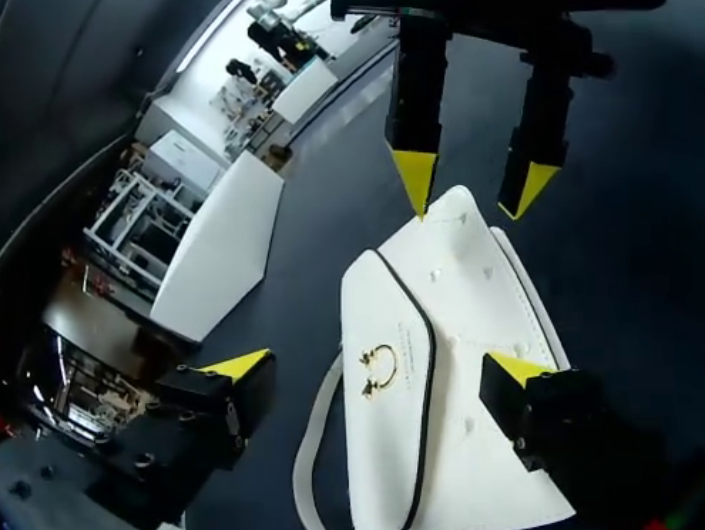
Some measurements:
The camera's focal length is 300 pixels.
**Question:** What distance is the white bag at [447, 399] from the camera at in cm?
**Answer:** Maybe 12.9 centimeters.

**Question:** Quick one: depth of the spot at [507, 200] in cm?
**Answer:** The spot at [507, 200] sits about 15.8 centimeters away.

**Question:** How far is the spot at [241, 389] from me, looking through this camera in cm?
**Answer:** Approximately 8.6 centimeters.

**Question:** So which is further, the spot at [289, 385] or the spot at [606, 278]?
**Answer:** The spot at [289, 385] is further.

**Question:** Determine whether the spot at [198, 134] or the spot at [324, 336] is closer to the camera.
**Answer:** Closer: the spot at [324, 336]

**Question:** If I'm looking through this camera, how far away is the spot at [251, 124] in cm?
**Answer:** Looks like 476.9 centimeters.

